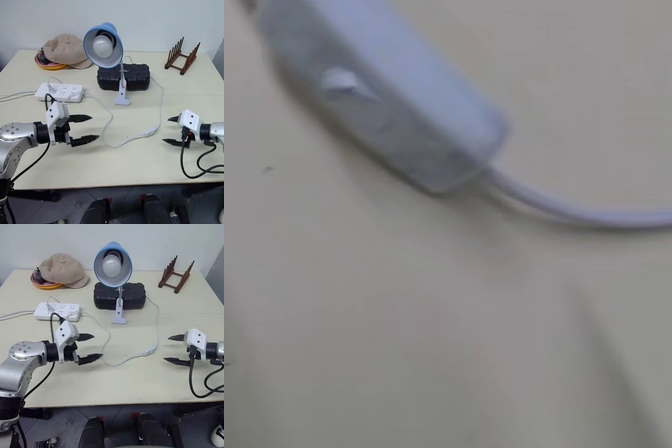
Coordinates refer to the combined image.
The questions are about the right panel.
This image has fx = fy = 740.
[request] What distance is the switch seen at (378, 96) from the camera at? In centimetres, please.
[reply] Looks like 14.4 centimetres.
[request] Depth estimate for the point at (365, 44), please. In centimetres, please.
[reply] Approximately 14.1 centimetres.
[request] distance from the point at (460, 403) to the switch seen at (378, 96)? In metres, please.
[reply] About 0.061 metres apart.
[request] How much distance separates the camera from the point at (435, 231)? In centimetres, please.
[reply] The camera is 16.0 centimetres from the point at (435, 231).
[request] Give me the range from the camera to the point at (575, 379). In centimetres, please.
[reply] Roughly 15.4 centimetres from the viewpoint.
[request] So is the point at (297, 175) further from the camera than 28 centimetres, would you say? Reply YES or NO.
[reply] NO.
